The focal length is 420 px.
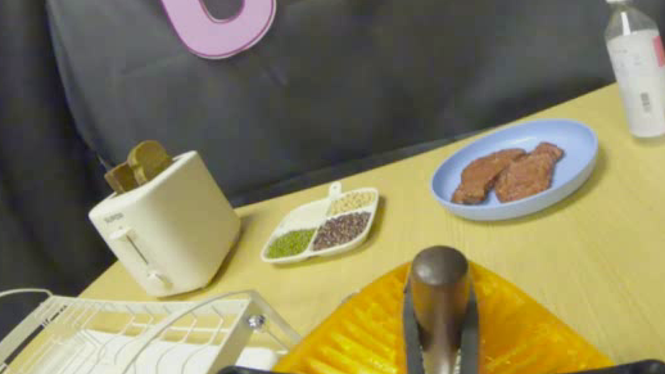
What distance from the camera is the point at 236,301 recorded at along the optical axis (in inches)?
12.74

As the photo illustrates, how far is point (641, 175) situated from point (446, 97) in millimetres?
452

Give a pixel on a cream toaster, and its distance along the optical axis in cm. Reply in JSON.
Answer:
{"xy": [166, 222], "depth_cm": 50.7}

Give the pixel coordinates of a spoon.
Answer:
(438, 282)

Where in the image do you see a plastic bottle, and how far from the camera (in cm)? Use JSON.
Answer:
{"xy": [639, 68], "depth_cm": 30.7}

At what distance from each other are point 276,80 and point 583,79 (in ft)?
1.885

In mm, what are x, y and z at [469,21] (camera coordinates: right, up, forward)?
(226, 322, 635)

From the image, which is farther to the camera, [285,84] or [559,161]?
[285,84]

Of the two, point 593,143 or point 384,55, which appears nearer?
point 593,143

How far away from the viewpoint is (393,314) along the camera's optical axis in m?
0.117

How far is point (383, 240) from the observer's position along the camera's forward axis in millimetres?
468

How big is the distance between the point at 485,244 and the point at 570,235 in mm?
80

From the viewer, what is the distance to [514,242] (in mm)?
351

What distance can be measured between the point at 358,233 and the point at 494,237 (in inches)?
6.34

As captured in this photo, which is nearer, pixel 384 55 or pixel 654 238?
pixel 654 238

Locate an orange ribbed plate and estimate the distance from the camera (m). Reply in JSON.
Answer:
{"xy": [365, 343], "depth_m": 0.106}

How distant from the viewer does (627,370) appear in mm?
66

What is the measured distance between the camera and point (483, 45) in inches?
25.55

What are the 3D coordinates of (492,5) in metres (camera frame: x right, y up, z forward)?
(0.261, 0.347, 0.606)

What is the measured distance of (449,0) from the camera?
0.627m

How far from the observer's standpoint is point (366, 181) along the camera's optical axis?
63.4 centimetres
